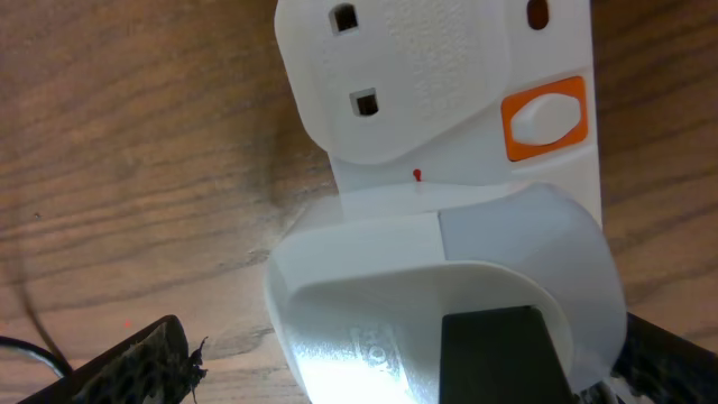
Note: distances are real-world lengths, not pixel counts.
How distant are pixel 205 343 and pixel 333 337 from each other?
0.107m

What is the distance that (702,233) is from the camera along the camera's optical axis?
0.376 feet

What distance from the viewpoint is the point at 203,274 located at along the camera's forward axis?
5.67 inches

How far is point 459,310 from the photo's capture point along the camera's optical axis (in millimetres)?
67

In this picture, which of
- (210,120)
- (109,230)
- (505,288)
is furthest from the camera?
(109,230)

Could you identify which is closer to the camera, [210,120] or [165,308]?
[210,120]

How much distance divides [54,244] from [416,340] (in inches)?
6.21

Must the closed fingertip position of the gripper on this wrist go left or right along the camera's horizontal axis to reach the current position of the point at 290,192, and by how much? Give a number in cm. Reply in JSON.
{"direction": "left", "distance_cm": 2.3}

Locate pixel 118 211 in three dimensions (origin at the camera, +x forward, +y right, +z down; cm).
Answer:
(13.9, -9.1, 0.4)

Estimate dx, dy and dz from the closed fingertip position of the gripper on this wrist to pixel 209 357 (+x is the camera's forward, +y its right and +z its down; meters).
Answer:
(0.065, -0.064, 0.035)

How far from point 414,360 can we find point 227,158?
8.9 cm

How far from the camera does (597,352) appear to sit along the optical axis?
6.8 centimetres

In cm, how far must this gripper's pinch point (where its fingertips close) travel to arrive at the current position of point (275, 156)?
6.3

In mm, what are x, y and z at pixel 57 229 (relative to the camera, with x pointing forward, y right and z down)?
(146, -121, 12)

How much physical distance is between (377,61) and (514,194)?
4.2 cm

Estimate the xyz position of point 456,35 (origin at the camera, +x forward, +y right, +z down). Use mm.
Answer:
(78, 22, -36)

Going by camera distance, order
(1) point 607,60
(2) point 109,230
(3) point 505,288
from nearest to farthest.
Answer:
(3) point 505,288, (1) point 607,60, (2) point 109,230

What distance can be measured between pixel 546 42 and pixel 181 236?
5.25 inches

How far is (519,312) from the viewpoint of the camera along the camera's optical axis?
0.064m

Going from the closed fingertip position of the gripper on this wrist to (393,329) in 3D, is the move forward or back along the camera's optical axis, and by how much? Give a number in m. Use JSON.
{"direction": "back", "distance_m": 0.023}

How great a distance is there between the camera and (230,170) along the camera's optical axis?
0.126 metres

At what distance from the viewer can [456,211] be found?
0.228ft

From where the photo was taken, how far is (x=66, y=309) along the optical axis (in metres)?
0.162

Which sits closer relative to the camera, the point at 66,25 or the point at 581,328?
the point at 581,328

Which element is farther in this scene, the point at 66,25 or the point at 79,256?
the point at 79,256

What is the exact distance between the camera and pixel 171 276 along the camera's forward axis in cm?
14.7

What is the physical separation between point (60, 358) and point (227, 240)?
0.388 ft
